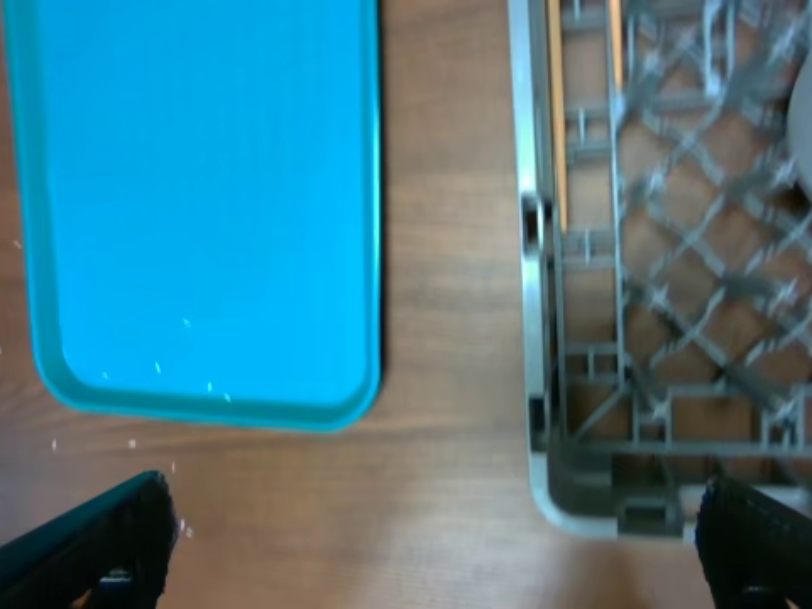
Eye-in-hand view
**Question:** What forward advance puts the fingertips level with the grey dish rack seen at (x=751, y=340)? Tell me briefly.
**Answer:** About 210 millimeters, forward only.

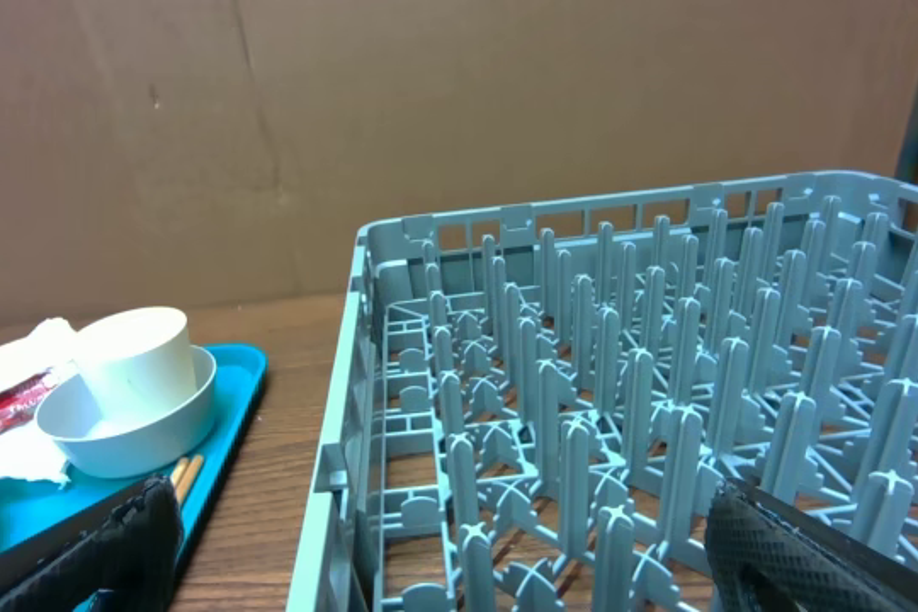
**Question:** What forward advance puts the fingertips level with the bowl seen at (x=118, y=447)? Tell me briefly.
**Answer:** About 210 millimeters, forward only.

